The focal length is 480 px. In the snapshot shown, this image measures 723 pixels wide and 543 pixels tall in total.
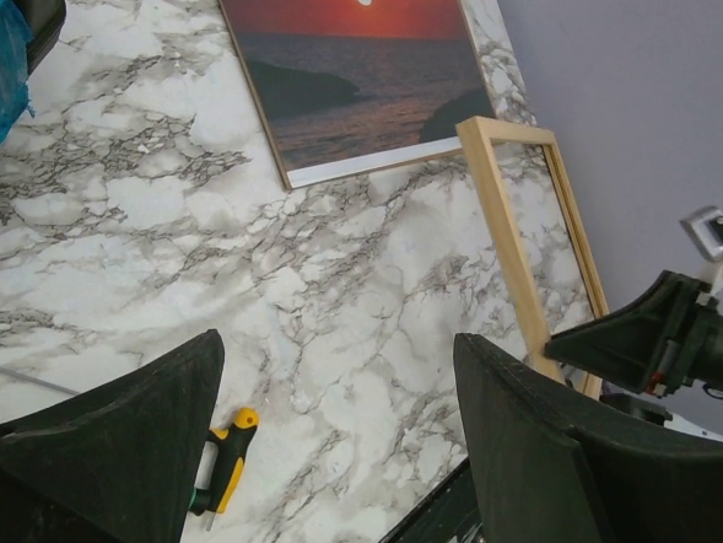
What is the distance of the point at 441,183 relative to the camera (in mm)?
606

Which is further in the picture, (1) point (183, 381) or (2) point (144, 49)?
(2) point (144, 49)

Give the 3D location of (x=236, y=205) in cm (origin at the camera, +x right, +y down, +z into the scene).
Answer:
(-10.9, -5.7, 41.9)

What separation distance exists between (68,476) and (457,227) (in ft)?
1.878

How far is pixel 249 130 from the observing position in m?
0.441

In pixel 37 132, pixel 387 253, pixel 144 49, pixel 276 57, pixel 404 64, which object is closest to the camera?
pixel 37 132

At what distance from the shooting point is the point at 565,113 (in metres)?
0.789

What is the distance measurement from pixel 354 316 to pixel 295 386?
0.311 ft

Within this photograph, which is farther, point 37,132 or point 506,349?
point 506,349

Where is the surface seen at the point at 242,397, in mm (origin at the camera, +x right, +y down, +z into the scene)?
(-97, 103, 389)

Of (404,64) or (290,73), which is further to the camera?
(404,64)

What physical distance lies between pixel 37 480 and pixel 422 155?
1.846ft

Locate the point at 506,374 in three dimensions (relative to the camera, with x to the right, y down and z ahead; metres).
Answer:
(0.032, 0.023, 0.106)

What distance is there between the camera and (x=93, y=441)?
0.074 m

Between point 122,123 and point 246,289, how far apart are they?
159mm

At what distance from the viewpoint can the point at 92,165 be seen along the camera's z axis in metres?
0.350

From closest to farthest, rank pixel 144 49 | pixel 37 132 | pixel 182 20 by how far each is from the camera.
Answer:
pixel 37 132
pixel 144 49
pixel 182 20

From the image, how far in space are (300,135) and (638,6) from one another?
552 mm

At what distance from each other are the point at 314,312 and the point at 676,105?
2.005ft

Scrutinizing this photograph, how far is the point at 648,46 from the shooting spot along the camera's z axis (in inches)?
27.02

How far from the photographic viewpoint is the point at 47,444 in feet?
0.222

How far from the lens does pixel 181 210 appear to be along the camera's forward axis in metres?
0.386

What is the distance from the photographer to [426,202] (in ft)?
1.908
